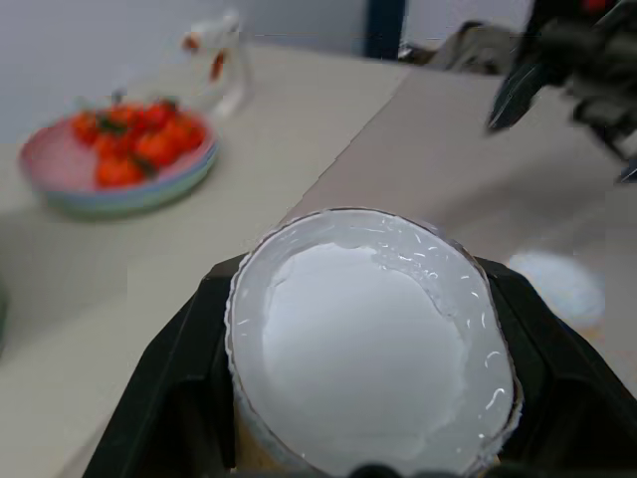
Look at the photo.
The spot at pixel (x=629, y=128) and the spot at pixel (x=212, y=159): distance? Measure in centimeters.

35.8

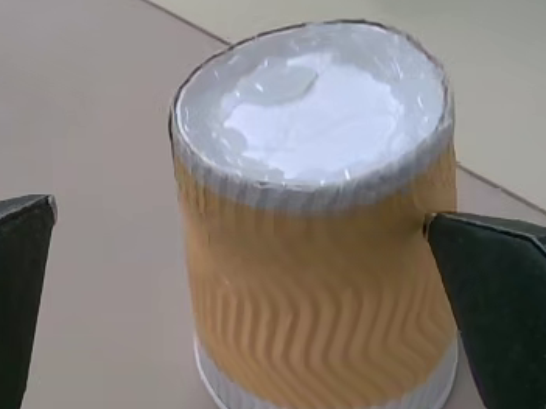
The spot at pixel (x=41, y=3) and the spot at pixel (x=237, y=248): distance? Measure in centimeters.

26.4

